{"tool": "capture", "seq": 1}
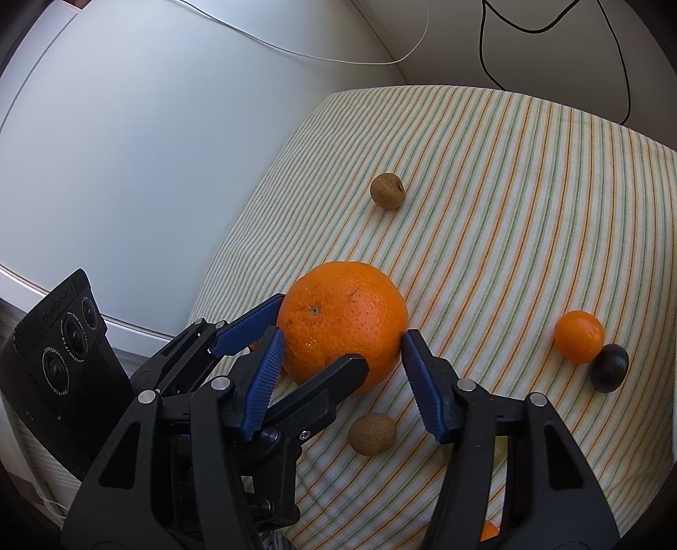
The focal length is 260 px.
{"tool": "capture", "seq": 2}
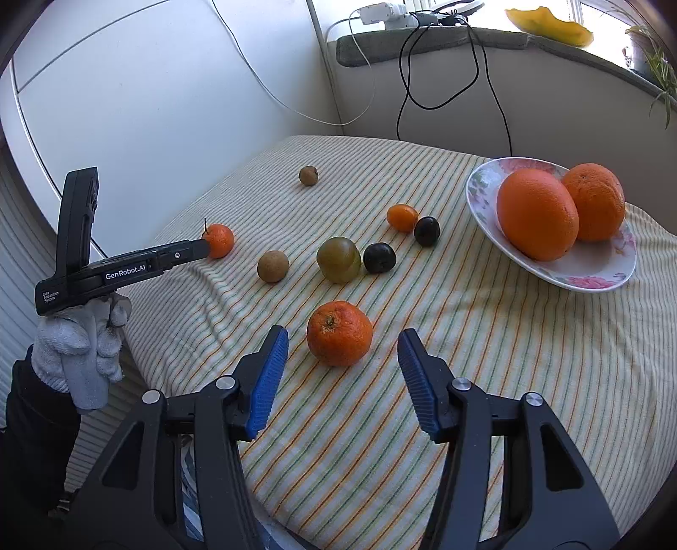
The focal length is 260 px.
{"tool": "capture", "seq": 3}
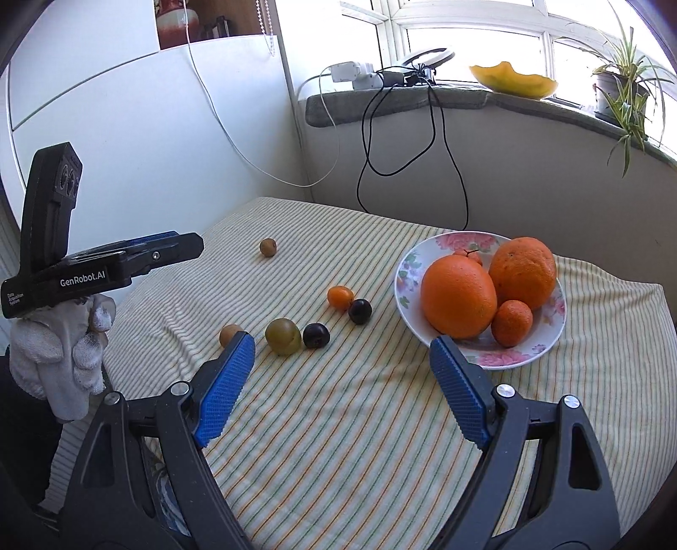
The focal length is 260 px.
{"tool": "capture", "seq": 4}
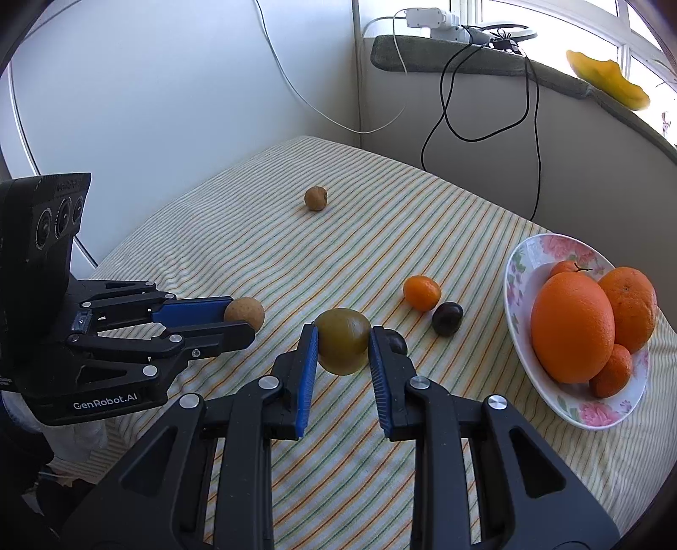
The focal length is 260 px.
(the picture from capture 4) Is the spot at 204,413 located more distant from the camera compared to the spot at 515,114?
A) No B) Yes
A)
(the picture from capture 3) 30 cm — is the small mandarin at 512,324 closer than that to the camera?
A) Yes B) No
A)
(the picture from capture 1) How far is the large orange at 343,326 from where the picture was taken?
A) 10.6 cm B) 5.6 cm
A)
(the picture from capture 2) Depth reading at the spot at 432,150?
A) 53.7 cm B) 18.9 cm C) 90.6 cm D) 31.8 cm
D)
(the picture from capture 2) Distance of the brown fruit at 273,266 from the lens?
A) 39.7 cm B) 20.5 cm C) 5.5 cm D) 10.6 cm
B)
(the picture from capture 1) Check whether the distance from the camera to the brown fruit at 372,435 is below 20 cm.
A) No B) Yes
B)
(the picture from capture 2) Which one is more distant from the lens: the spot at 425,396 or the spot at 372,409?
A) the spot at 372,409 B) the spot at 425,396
A)
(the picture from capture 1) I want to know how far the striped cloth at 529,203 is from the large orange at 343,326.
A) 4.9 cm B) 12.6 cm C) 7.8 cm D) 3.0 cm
B)
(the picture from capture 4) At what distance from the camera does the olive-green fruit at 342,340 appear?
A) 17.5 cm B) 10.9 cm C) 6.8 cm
B)
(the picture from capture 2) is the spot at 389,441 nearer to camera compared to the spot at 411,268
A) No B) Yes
B)
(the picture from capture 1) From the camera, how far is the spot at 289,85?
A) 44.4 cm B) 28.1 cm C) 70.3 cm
B)
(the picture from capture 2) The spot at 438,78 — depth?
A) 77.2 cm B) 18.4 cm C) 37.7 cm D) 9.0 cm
C)
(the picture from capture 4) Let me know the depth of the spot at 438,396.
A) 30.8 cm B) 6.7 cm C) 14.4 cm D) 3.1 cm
B)
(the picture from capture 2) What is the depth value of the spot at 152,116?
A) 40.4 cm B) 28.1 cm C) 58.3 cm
B)
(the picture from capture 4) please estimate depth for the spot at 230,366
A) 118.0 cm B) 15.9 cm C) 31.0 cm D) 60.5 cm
B)
